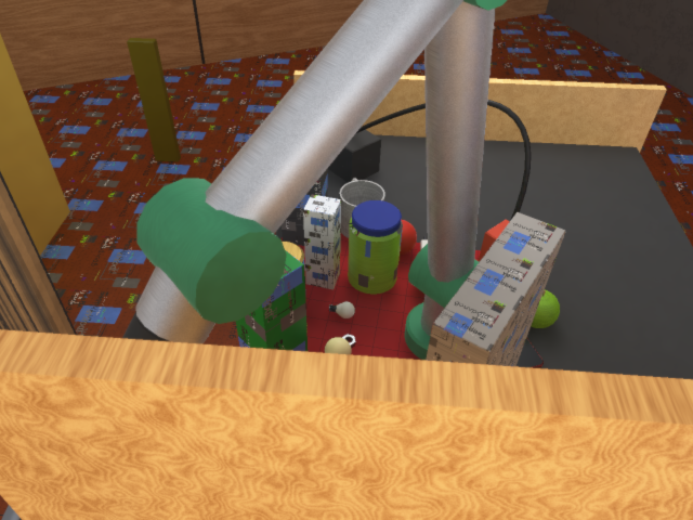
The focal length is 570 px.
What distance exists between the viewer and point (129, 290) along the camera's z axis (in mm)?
2176

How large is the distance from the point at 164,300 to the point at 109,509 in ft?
0.523

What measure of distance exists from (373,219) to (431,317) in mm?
176

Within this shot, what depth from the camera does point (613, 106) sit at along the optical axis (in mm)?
1254

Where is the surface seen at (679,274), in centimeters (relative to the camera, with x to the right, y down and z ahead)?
(58.1, 2.5, 101.2)

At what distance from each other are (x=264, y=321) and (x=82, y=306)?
1.638 m

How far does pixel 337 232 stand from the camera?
904 millimetres

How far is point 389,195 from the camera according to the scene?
1.165 m

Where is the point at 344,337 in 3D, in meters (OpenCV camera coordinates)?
(-0.003, 0.119, 0.878)

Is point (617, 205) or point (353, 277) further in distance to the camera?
point (617, 205)

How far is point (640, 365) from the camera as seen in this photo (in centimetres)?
86.6

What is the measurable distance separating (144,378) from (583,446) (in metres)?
0.170

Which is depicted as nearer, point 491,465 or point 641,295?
point 491,465

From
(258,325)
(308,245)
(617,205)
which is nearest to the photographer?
(258,325)

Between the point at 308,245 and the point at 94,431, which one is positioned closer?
the point at 94,431

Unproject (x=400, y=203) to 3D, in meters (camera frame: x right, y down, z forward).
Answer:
(0.107, -0.114, 1.147)

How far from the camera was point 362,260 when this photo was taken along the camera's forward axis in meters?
0.908

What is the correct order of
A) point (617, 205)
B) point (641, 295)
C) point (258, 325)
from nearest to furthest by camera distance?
point (258, 325), point (641, 295), point (617, 205)

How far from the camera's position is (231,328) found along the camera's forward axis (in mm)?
2051

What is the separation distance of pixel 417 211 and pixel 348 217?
0.551ft

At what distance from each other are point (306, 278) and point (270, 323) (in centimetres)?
22.4

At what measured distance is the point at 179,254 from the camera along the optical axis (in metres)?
0.399

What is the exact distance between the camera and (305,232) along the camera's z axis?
89.4 centimetres
